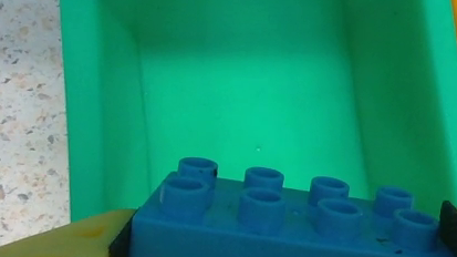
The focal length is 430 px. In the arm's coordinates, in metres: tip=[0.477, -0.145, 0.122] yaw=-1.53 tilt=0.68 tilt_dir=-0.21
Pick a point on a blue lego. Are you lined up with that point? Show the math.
Blue lego: pixel (286, 248)
Going straight down, the gripper lands at: (291, 234)
Gap right in the picture ≈ -0.005 m
Gap up in the picture ≈ 0.001 m
Picture right, in the arm's axes = (cos(yaw), sin(yaw)) = (cos(-1.53), sin(-1.53)) = (0.041, -0.999)
Picture up, in the arm's axes = (-sin(yaw), cos(yaw)) = (0.999, 0.041)
Move = gap right · picture right + gap up · picture up = -0.005 · (0.041, -0.999) + 0.001 · (0.999, 0.041) = (0.001, 0.005) m
Target = tip + move = (0.477, -0.145) + (0.001, 0.005) = (0.478, -0.140) m
Distance to move = √(0.001² + 0.005²) = 0.005 m
Lined up (within 0.02 m)? 0.005 < 0.02, so yes
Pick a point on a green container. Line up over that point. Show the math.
Green container: pixel (75, 88)
Going straight down, the gripper lands at: (291, 234)
Gap right in the picture ≈ -0.055 m
Gap up in the picture ≈ 0.034 m
Picture right, in the arm's axes = (cos(yaw), sin(yaw)) = (cos(-1.53), sin(-1.53)) = (0.041, -0.999)
Picture up, in the arm's axes = (-sin(yaw), cos(yaw)) = (0.999, 0.041)
Move = gap right · picture right + gap up · picture up = -0.055 · (0.041, -0.999) + 0.034 · (0.999, 0.041) = (0.032, 0.056) m
Target = tip + move = (0.477, -0.145) + (0.032, 0.056) = (0.509, -0.089) m
Distance to move = √(0.032² + 0.056²) = 0.064 m
Lined up already (within 0.02 m)? 0.064 ≥ 0.02, so no
